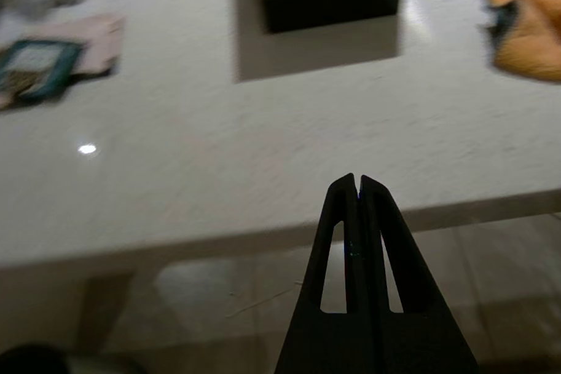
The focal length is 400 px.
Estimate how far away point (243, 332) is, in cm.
104.2
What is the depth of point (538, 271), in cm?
101.9
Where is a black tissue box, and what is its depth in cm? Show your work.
Pixel: (302, 6)
Edges: (263, 8), (397, 8)
Apparent size = 397 - 263 = 134 px
True size: about 12.0 cm
Depth = focal length * true size / apparent size = 400 * 12.0 / 134 = 35.8 cm
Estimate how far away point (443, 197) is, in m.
0.264
